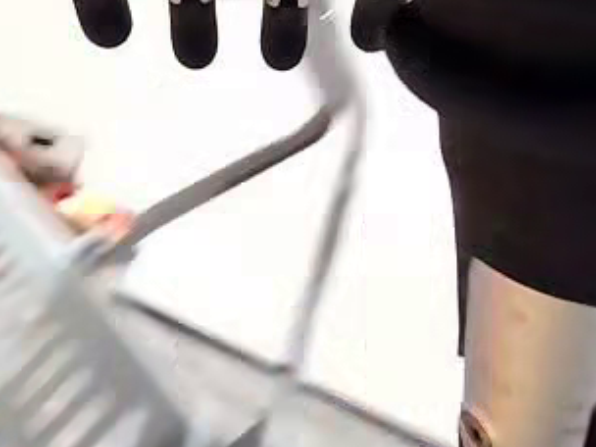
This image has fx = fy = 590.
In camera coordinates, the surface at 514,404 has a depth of 12 cm.
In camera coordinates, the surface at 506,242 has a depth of 10 cm.
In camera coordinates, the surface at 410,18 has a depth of 8 cm.
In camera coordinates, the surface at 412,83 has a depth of 9 cm.
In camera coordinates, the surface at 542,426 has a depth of 12 cm.
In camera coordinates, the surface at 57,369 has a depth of 24 cm.
